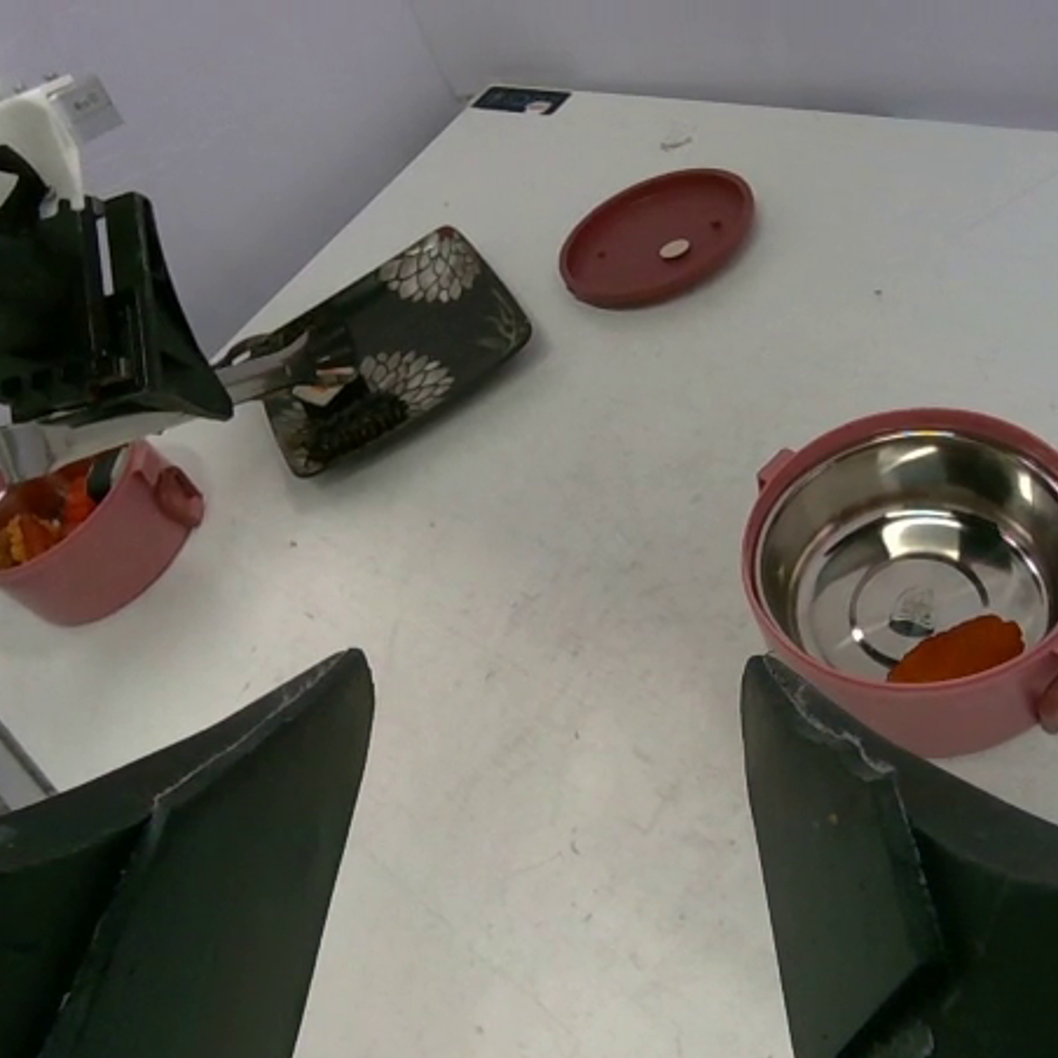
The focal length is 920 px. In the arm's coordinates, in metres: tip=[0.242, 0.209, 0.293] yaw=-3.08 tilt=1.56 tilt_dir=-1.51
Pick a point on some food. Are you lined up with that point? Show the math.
Food: at (970, 649)
Spot straight below the gripper: (812, 1037)
Offset right in the image: about 0.093 m
Offset up in the image: about 0.143 m
Image right, in the arm's axes = (cos(yaw), sin(yaw)) = (cos(-3.08), sin(-3.08)) = (-0.998, -0.062)
Image up, in the arm's axes = (-sin(yaw), cos(yaw)) = (0.062, -0.998)
Move = offset right * image right + offset up * image up = 0.093 * (-0.998, -0.062) + 0.143 * (0.062, -0.998) = (-0.084, -0.148) m
Target = tip + move = (0.242, 0.209) + (-0.084, -0.148) = (0.158, 0.061) m
Distance to move = sqrt((-0.084)^2 + (-0.148)^2) = 0.170 m
Lined up (within 0.02 m)? 0.170 >= 0.02, so no
